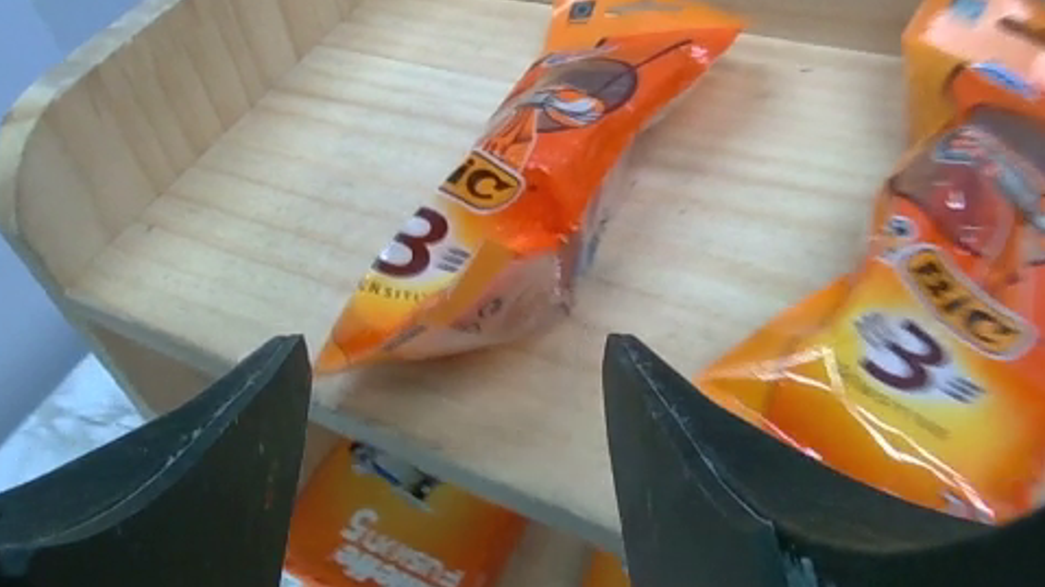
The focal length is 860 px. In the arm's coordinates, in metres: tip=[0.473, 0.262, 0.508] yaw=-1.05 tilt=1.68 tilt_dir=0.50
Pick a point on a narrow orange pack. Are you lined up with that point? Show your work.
Narrow orange pack: at (478, 269)
Spot straight below the gripper: (506, 534)
Offset right in the picture: about 0.000 m
Offset up in the picture: about 0.048 m
Picture right, in the arm's axes = (cos(yaw), sin(yaw)) = (cos(-1.05), sin(-1.05)) = (0.498, -0.867)
Picture up, in the arm's axes = (-sin(yaw), cos(yaw)) = (0.867, 0.498)
Move = offset right * picture right + offset up * picture up = 0.000 * (0.498, -0.867) + 0.048 * (0.867, 0.498) = (0.042, 0.024) m
New position = tip + move = (0.473, 0.262) + (0.042, 0.024) = (0.515, 0.286) m
Distance to move = sqrt(0.042^2 + 0.024^2) = 0.048 m
Lined up (within 0.02 m)? 0.048 >= 0.02, so no
